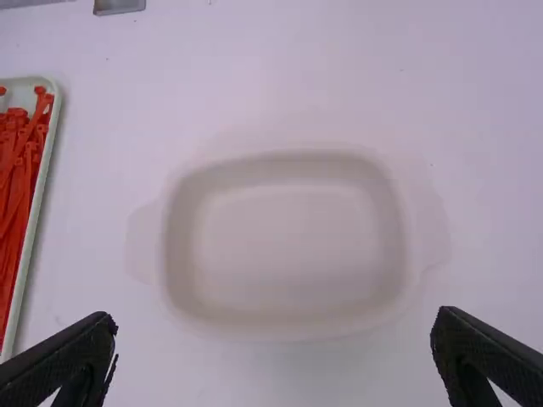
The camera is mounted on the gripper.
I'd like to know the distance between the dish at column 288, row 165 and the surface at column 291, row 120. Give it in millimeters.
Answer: 63
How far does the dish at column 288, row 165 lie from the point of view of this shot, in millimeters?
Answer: 280
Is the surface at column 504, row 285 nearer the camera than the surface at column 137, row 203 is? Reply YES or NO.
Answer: YES
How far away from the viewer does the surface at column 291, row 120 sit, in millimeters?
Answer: 320
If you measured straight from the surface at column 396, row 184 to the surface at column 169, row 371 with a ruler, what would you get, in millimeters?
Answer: 226
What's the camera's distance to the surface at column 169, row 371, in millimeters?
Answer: 258
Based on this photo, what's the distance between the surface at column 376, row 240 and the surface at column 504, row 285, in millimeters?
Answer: 102
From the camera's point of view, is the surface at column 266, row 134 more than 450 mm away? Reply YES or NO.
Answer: NO
